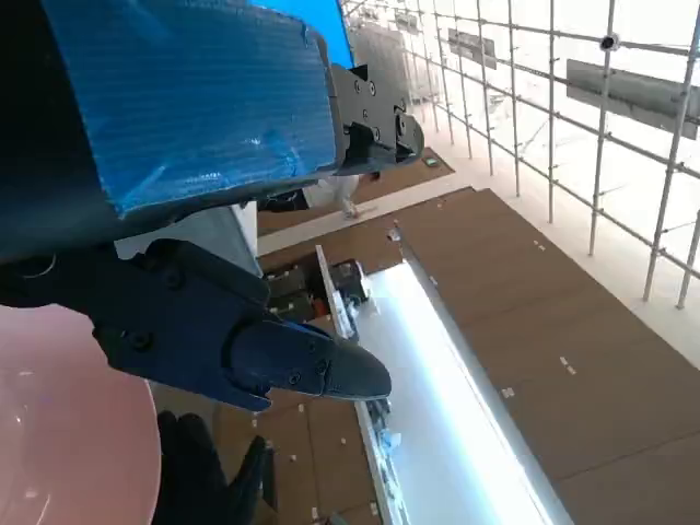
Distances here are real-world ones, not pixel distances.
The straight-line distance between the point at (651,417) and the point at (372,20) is 5.51 m.
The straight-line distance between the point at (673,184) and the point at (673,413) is 1.58 m.
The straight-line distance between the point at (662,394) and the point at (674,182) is 1.50 m.
